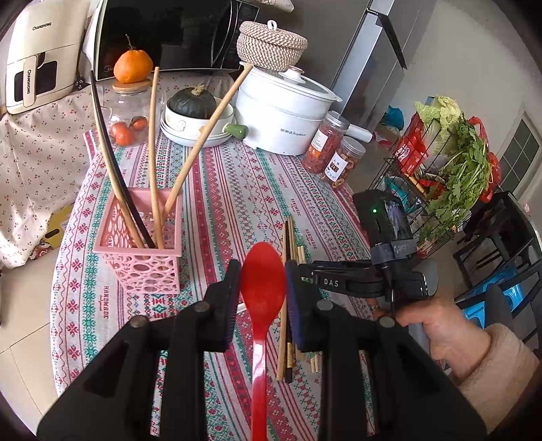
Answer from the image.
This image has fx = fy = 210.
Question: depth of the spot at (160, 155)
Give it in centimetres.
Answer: 34.9

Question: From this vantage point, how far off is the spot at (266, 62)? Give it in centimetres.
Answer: 37.8

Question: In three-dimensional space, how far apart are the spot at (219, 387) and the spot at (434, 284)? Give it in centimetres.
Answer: 23.1

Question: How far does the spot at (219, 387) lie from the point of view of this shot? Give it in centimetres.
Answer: 16.2

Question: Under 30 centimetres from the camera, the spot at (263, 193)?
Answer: no

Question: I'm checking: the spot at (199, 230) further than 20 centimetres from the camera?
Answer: yes

